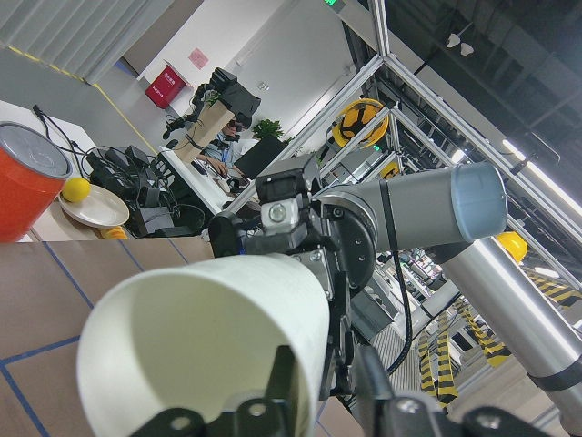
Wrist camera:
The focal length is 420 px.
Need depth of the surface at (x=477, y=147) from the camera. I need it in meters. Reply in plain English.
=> The distance between the lens and the surface at (x=477, y=147) is 1.39 m.
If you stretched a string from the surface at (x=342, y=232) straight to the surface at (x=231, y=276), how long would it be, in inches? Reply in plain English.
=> As the crow flies, the surface at (x=342, y=232) to the surface at (x=231, y=276) is 6 in.
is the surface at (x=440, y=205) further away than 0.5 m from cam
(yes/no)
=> no
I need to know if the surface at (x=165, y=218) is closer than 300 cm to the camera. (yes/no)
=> yes
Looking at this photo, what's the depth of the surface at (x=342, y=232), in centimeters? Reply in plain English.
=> Relative to the camera, the surface at (x=342, y=232) sits at a depth of 28 cm.
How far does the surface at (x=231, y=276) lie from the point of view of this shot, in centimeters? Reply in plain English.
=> The camera sees the surface at (x=231, y=276) at a depth of 14 cm.
